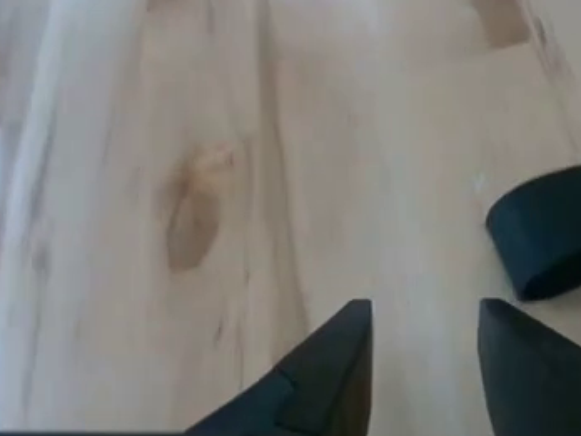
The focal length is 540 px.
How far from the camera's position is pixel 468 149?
147mm

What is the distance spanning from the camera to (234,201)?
16.5cm

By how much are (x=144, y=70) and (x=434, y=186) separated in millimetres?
117

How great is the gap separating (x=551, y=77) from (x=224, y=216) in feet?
0.34

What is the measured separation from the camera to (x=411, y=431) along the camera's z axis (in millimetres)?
119

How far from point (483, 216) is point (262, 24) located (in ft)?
0.36

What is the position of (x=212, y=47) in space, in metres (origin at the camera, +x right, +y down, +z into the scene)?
(-0.026, -0.060, 0.199)

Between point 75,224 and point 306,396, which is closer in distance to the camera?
point 306,396

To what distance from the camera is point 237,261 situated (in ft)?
0.51

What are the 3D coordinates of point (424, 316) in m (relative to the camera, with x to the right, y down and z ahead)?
(0.033, 0.024, 0.130)

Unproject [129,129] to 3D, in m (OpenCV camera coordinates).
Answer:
(-0.053, -0.030, 0.193)

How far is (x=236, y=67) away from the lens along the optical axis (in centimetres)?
19.1

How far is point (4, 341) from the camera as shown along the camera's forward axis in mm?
169

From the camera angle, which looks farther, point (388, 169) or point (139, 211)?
point (139, 211)

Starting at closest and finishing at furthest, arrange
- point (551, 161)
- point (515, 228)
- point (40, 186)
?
point (515, 228), point (551, 161), point (40, 186)

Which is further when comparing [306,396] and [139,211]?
[139,211]

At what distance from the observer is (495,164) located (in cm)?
14.2

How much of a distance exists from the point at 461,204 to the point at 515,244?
0.03 m

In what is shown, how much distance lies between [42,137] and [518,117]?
16.0 centimetres

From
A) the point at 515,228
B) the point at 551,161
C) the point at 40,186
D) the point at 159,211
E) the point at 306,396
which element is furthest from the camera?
the point at 40,186

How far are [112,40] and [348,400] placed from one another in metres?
0.19

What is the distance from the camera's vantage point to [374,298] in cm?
13.7

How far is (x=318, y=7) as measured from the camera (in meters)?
0.19
